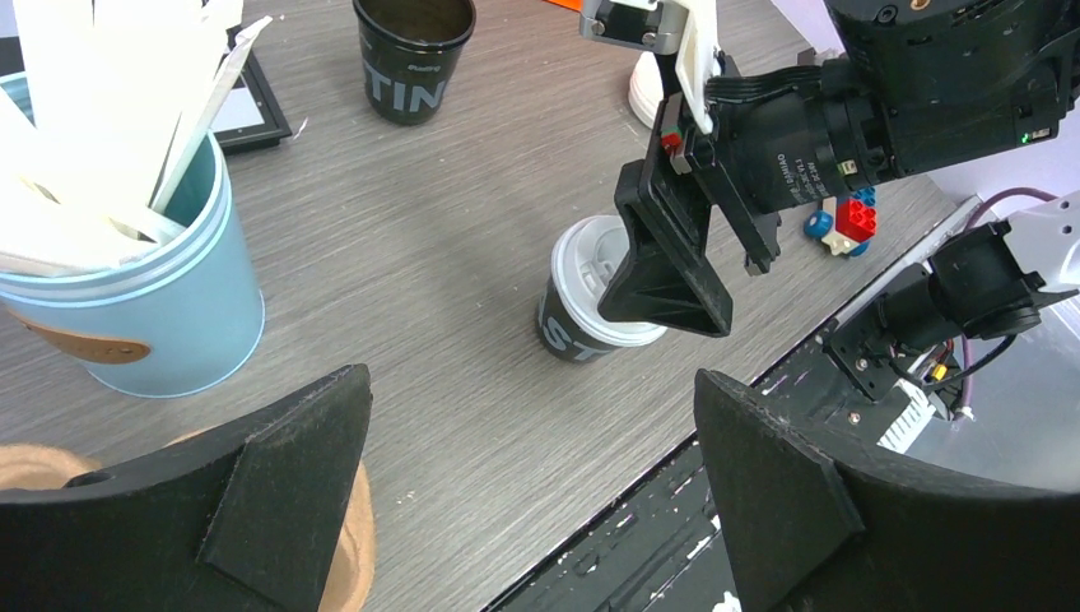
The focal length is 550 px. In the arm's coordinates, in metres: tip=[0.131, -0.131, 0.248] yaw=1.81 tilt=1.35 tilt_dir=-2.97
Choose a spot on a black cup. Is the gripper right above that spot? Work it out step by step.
Black cup: pixel (568, 343)
Spot straight below the gripper: (418, 499)
Error right in the picture ≈ 0.088 m
Error up in the picture ≈ 0.102 m
Picture right, in the arm's axes = (cos(yaw), sin(yaw)) = (cos(1.81), sin(1.81)) = (-0.237, 0.972)
Picture up, in the arm's axes = (-sin(yaw), cos(yaw)) = (-0.972, -0.237)
Move = error right * picture right + error up * picture up = 0.088 * (-0.237, 0.972) + 0.102 * (-0.972, -0.237) = (-0.120, 0.061) m
New position = tip + move = (0.131, -0.131) + (-0.120, 0.061) = (0.011, -0.070) m
Distance to move = sqrt((-0.120)^2 + 0.061^2) = 0.135 m
Lined up (within 0.02 m)? 0.135 >= 0.02, so no
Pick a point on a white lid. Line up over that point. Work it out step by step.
White lid: pixel (590, 251)
Spot straight below the gripper: (418, 499)
Error right in the picture ≈ 0.080 m
Error up in the picture ≈ 0.138 m
Picture right, in the arm's axes = (cos(yaw), sin(yaw)) = (cos(1.81), sin(1.81)) = (-0.237, 0.972)
Picture up, in the arm's axes = (-sin(yaw), cos(yaw)) = (-0.972, -0.237)
Move = error right * picture right + error up * picture up = 0.080 * (-0.237, 0.972) + 0.138 * (-0.972, -0.237) = (-0.153, 0.045) m
New position = tip + move = (0.131, -0.131) + (-0.153, 0.045) = (-0.022, -0.086) m
Distance to move = sqrt((-0.153)^2 + 0.045^2) = 0.159 m
Already lined up (within 0.02 m)? 0.159 >= 0.02, so no
